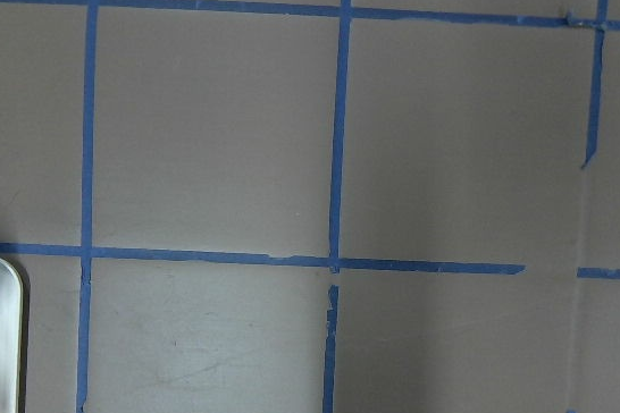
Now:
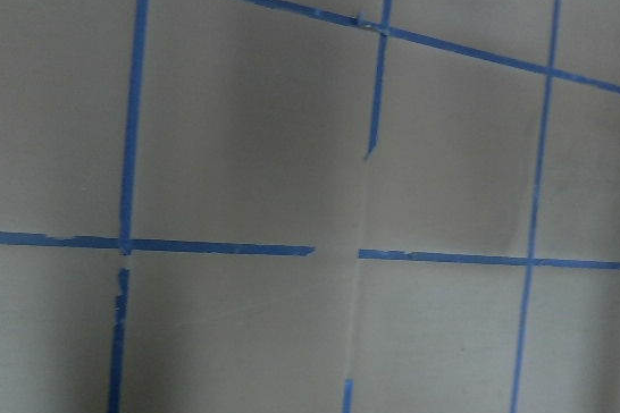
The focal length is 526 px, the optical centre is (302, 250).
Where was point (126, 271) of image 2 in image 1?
[335, 288]
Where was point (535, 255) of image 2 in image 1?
out of view
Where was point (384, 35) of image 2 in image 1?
[601, 31]
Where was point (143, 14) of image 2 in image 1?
[347, 54]
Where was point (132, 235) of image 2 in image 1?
[340, 254]
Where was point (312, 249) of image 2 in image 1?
[523, 267]
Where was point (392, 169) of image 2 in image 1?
[618, 175]
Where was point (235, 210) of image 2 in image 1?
[437, 228]
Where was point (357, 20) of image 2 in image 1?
[566, 20]
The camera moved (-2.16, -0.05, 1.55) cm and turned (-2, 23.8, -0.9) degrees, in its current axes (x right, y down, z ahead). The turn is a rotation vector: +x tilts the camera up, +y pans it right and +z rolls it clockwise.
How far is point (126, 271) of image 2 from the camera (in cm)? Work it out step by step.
Same point in image 1: (335, 288)
Lens distortion: small
With the camera's turn undone = (335, 288) rotated by (2, -23.8, 0.9) degrees = (108, 270)
Shift in x = 108 − 126 = -18 px
Pixels from centre = 108 − 302 = -194 px
Depth = (focal length × move right − pixels from centre × move ahead) ÷ shift = (526 × (-2.16) − (-194) × 1.55) ÷ (-18) = (-1136.16 − (-300.7)) ÷ (-18) = -835.46 ÷ (-18) = 46.4 cm
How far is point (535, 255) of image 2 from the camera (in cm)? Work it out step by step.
Same point in image 1: out of view, so can't triangulate
Depth ≈ 66.9 cm
